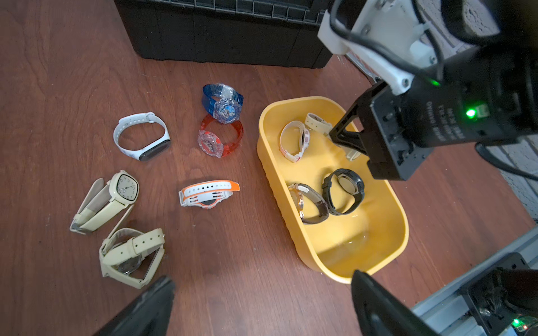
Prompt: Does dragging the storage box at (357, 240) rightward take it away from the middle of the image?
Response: yes

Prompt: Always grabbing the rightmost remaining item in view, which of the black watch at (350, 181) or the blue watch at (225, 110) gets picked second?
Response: the blue watch

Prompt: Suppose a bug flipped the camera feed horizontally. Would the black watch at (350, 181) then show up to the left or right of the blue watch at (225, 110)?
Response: left

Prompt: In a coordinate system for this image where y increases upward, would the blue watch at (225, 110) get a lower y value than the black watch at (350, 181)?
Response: no

